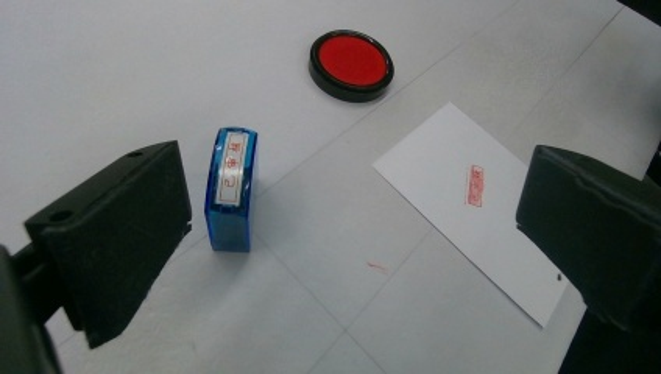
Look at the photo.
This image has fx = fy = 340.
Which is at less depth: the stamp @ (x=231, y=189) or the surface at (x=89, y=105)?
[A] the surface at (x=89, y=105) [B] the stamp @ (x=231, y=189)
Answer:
[B] the stamp @ (x=231, y=189)
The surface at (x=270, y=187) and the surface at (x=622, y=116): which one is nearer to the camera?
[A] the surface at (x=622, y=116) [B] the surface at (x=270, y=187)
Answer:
[B] the surface at (x=270, y=187)
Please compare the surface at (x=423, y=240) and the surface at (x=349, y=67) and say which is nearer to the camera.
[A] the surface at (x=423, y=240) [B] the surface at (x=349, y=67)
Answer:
[A] the surface at (x=423, y=240)
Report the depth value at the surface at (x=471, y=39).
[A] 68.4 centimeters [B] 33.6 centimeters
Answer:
[B] 33.6 centimeters
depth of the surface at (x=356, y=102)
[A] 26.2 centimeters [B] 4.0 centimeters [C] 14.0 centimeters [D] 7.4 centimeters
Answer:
[A] 26.2 centimeters
